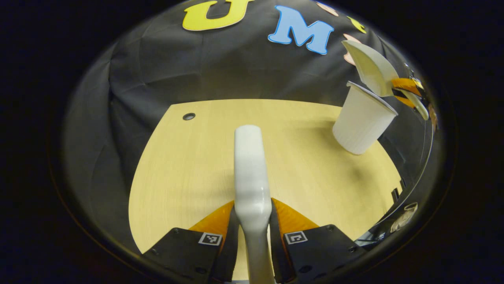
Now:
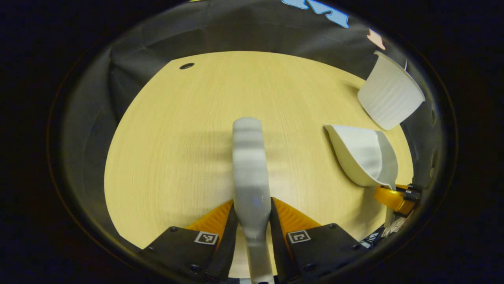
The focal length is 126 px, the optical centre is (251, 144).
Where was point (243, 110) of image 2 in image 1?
hidden
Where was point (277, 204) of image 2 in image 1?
on the gripper
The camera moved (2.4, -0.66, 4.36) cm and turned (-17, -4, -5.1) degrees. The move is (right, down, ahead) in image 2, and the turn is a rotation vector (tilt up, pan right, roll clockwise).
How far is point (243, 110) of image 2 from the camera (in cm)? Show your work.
Same point in image 1: hidden, so can't triangulate
Estimated depth: about 23.2 cm
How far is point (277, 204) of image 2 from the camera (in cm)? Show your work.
Same point in image 1: it moves with the camera, so can't triangulate
Estimated depth: about 12.1 cm
